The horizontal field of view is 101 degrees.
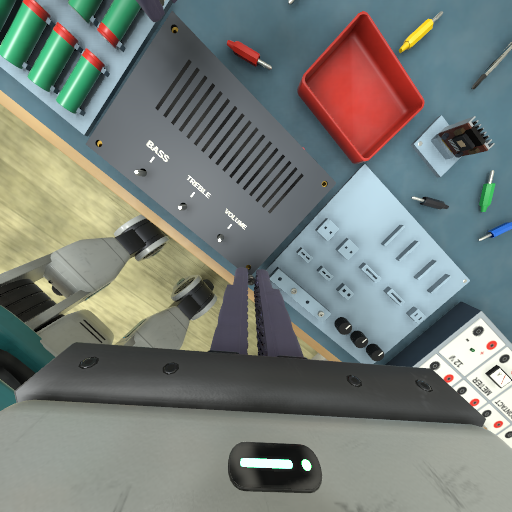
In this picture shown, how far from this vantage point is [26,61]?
0.23 metres

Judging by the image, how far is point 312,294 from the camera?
318 mm

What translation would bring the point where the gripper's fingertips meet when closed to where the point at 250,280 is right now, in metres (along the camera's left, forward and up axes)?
(0.000, -0.001, -0.001)

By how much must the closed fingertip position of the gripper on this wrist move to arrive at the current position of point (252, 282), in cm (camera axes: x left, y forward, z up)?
(-0.2, -0.1, -0.2)

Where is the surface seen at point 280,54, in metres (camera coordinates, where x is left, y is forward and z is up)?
(-0.029, 0.244, 0.235)

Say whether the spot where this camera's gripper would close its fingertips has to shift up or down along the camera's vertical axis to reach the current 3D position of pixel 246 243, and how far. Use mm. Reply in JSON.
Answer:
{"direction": "up", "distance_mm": 37}

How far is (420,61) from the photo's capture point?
0.25 meters

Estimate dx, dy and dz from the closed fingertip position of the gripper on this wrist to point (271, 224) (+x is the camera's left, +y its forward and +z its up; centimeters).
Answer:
(-2.2, 2.3, 5.8)

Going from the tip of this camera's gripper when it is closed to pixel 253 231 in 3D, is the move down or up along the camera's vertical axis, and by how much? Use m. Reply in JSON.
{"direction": "up", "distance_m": 0.050}

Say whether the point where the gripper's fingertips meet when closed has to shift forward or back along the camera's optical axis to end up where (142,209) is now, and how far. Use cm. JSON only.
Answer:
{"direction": "forward", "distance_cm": 7.6}

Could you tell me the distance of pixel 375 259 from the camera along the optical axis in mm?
307

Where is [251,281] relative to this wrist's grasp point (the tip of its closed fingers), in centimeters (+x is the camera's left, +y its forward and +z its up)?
(-0.1, 0.0, -0.2)

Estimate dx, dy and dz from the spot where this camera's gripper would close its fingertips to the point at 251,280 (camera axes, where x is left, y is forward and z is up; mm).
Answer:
(-1, -1, -1)

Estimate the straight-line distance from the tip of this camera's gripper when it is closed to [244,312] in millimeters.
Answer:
85

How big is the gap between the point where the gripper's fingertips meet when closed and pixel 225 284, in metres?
0.98

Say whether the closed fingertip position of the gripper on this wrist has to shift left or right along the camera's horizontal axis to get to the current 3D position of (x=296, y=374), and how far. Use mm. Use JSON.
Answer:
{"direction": "right", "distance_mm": 18}

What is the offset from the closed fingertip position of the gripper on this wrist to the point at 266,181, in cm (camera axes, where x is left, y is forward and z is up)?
(-1.6, 1.1, 10.1)
